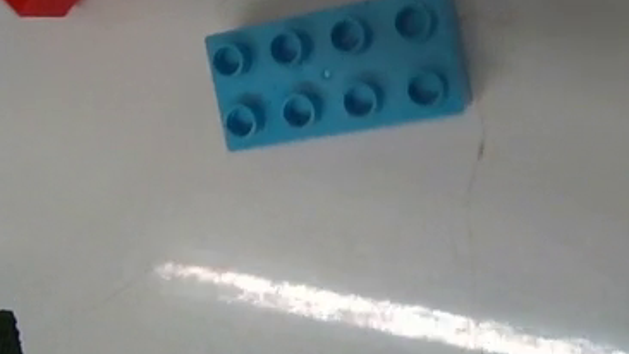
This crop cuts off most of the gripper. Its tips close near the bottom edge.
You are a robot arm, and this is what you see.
distance from fingertips to the blue lego, in mm? Format: JSON
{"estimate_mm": 86}
